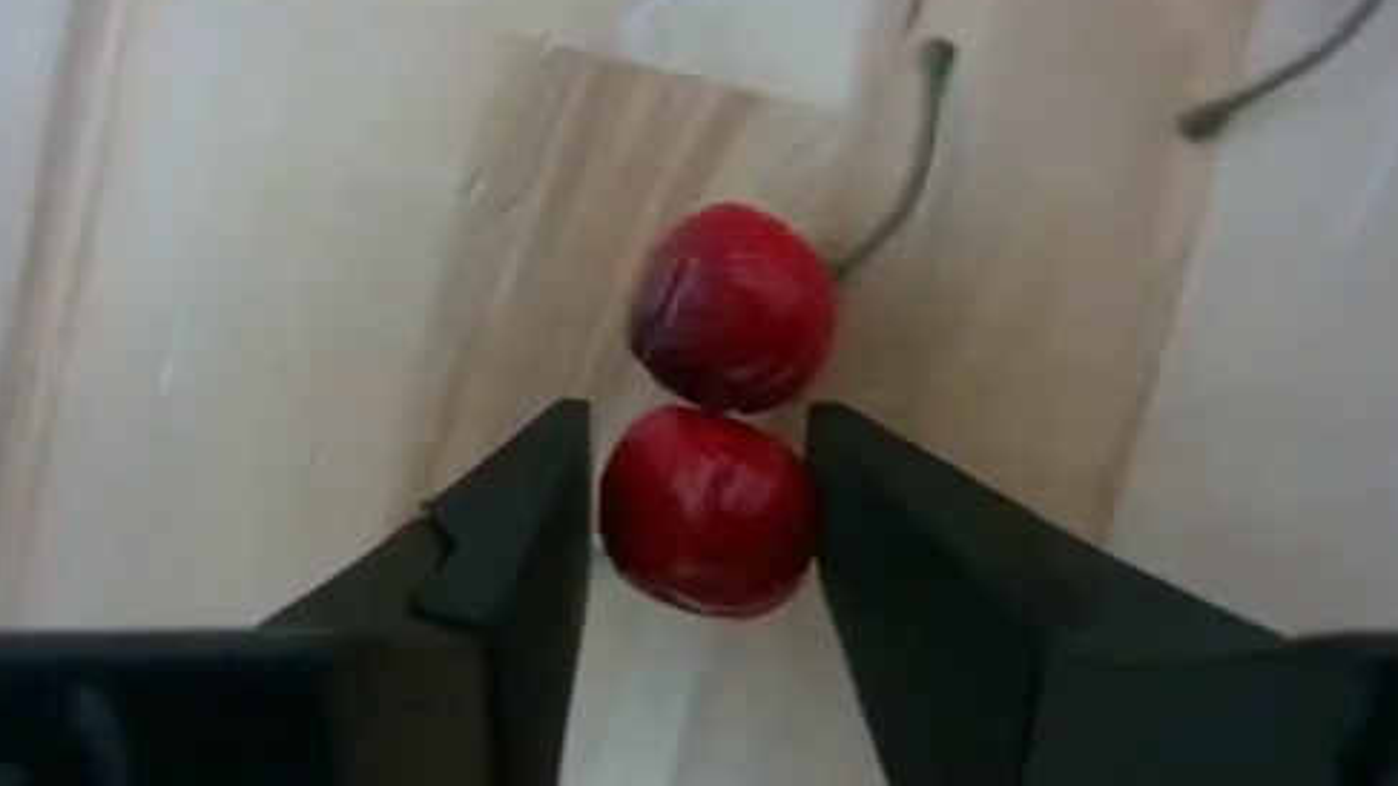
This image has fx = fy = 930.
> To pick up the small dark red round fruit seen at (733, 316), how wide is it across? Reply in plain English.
The small dark red round fruit seen at (733, 316): about 2.1 cm.
